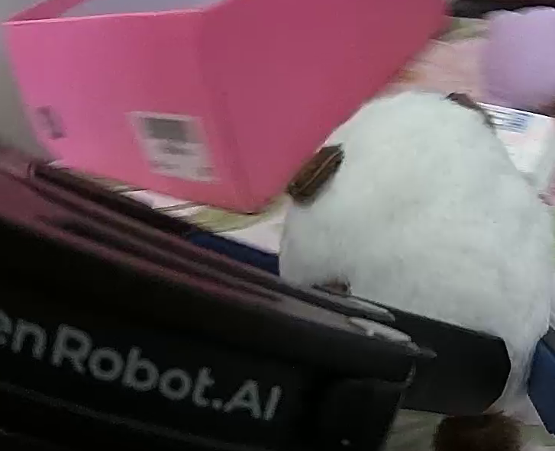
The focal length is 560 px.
The depth of the spot at pixel <475, 53> is 0.39 m.
The depth of the plush at <421, 222> is 0.11 m.
The depth of the spot at pixel <189, 139> is 0.28 m.
The depth of the spot at pixel <519, 126> is 0.25 m.
The depth of the spot at pixel <59, 15> is 0.37 m.
The depth of the spot at pixel <281, 43> is 0.26 m.
Of the pair the spot at pixel <38, 40> and the spot at pixel <357, 142>, the one farther out is the spot at pixel <38, 40>.
The estimated distance from the spot at pixel <189, 139> to the plush at <421, 222> is 0.19 m.
